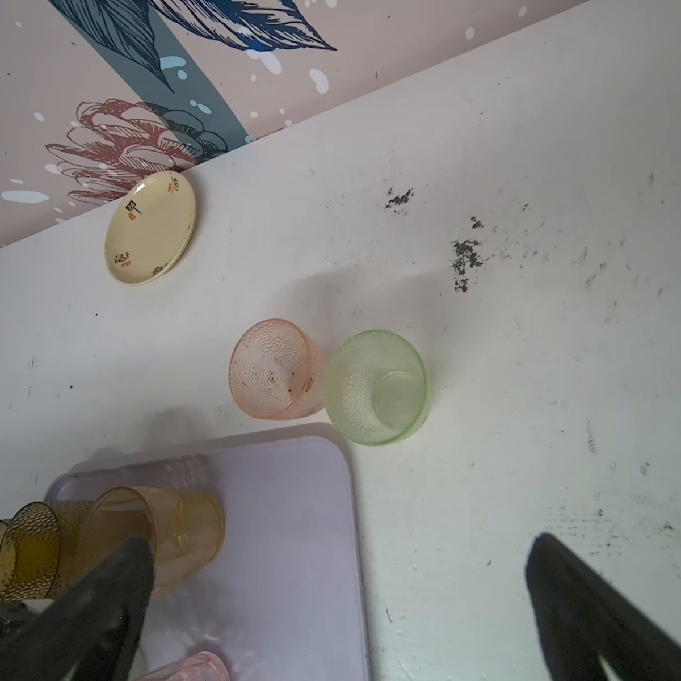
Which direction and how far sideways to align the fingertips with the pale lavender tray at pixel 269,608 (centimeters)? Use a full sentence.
The left/right displacement of the pale lavender tray at pixel 269,608 relative to the tool tip is 6.1cm left.
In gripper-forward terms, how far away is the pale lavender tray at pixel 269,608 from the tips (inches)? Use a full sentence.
The gripper's remaining advance to be level with the pale lavender tray at pixel 269,608 is 5.1in.
